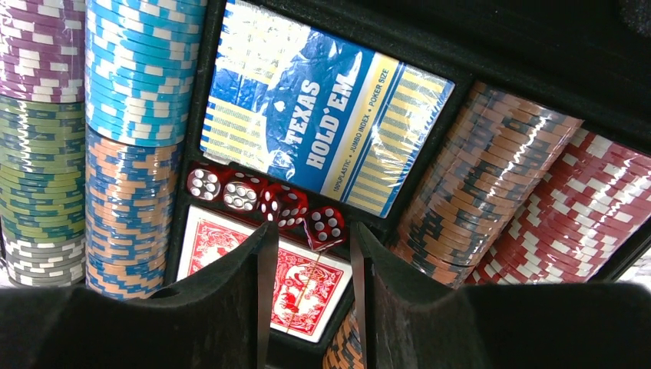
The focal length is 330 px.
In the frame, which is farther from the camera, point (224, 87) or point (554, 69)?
point (224, 87)

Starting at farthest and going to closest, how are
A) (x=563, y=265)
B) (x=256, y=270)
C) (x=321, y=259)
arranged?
(x=321, y=259), (x=563, y=265), (x=256, y=270)

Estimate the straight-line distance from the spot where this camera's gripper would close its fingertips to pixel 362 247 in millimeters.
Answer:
43

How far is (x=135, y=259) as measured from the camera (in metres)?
0.163

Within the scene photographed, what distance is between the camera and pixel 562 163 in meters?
0.128

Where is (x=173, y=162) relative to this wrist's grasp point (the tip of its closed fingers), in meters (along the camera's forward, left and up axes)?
(0.000, 0.064, 0.030)

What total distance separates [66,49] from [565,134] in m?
0.186

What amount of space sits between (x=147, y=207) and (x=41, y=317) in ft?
0.427

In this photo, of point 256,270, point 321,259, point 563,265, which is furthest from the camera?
point 321,259

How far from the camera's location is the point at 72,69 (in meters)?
0.132

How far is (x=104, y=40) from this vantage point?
11.3 cm

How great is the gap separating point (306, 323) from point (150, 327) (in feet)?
0.522

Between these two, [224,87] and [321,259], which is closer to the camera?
[224,87]

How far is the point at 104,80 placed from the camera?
120 millimetres

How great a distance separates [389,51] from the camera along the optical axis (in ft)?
0.407

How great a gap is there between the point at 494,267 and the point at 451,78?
0.085 meters

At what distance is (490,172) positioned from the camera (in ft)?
0.392

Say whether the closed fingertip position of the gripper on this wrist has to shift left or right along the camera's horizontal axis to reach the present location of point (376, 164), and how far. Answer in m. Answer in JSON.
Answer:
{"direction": "right", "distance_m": 0.026}

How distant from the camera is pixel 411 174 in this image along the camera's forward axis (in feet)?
0.469

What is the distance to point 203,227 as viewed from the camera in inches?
6.77

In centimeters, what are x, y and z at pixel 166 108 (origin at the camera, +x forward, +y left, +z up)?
(13.1, 6.3, 3.1)

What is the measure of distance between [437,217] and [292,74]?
8.0cm

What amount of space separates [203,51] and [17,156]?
92mm

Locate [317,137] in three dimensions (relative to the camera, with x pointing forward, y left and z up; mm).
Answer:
(140, 4, 21)

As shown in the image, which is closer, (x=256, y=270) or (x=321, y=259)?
(x=256, y=270)

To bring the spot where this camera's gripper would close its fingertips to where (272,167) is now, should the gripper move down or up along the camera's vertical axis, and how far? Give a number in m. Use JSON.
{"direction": "up", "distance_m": 0.027}

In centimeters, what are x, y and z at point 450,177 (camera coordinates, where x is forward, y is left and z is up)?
(12.8, -4.7, 0.3)
